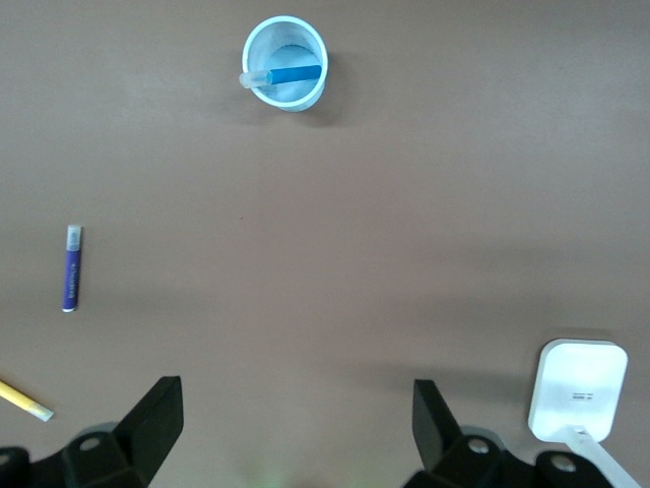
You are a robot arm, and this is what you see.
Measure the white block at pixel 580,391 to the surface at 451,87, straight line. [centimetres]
48 centimetres

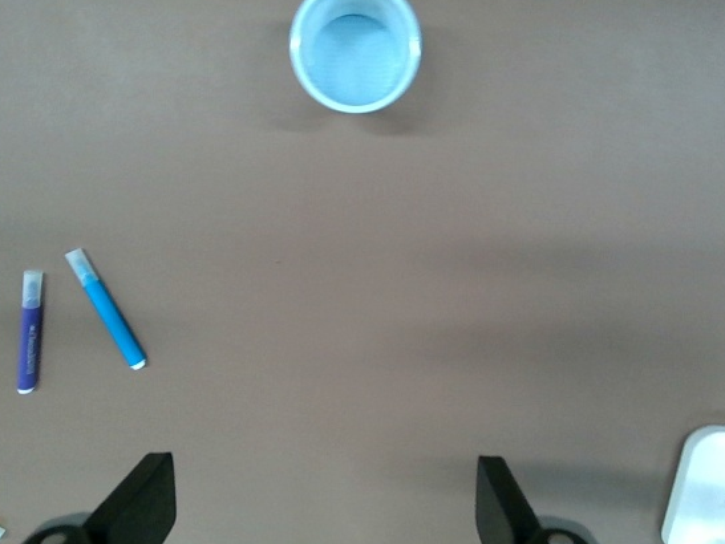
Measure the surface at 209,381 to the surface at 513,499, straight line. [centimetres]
46 centimetres

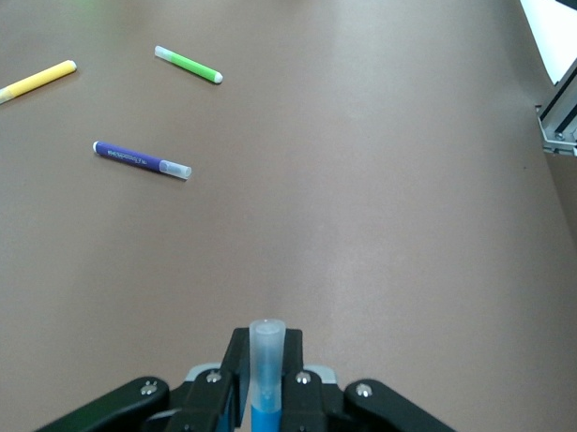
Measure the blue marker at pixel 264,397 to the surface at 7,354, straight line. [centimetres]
30 centimetres

